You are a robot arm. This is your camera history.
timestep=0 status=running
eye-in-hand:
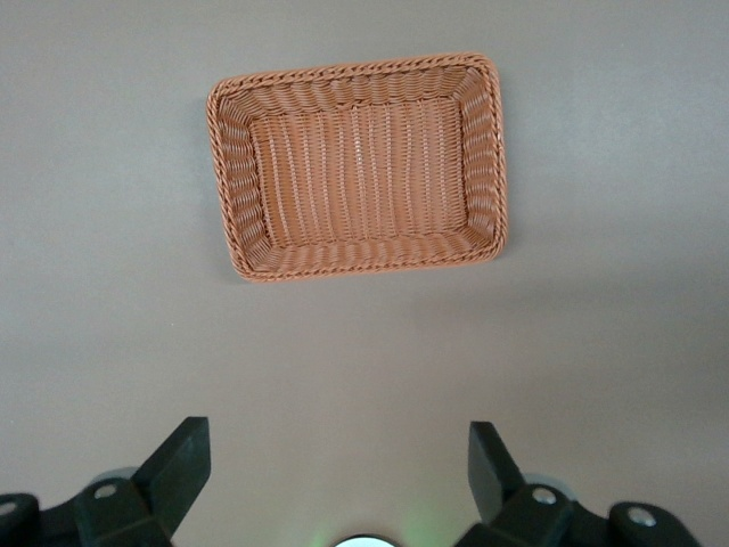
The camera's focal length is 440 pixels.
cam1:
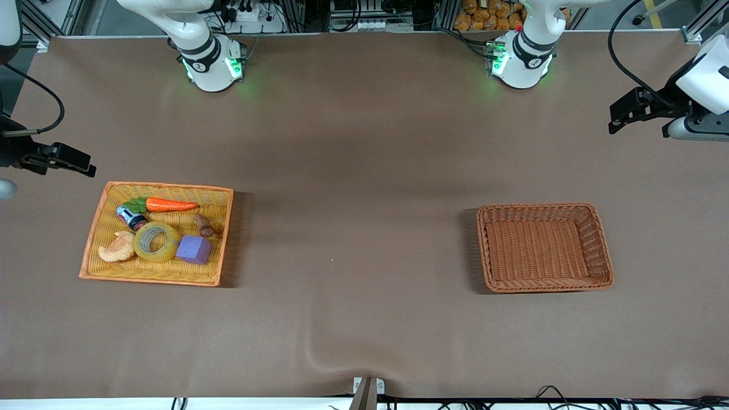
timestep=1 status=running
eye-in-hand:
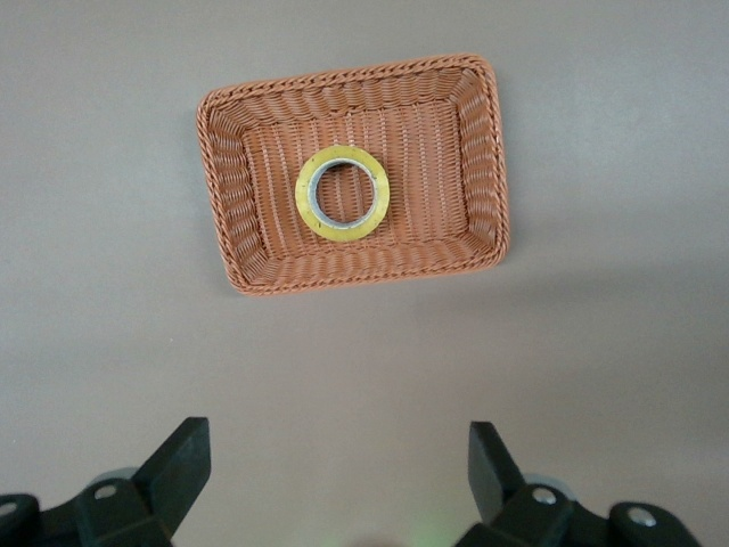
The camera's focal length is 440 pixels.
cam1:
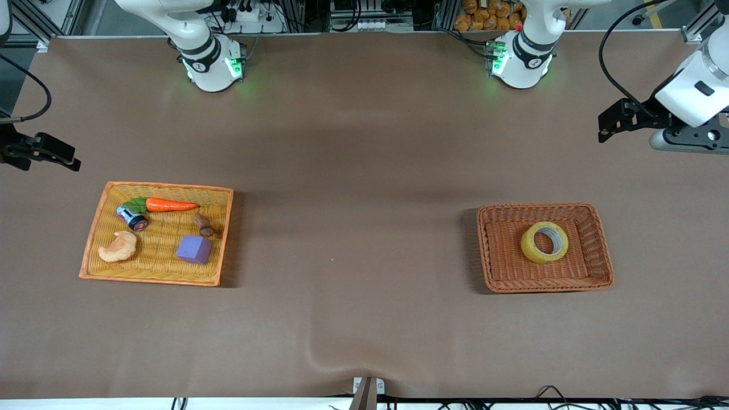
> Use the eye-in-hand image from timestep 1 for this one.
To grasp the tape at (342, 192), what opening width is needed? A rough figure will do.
11 centimeters
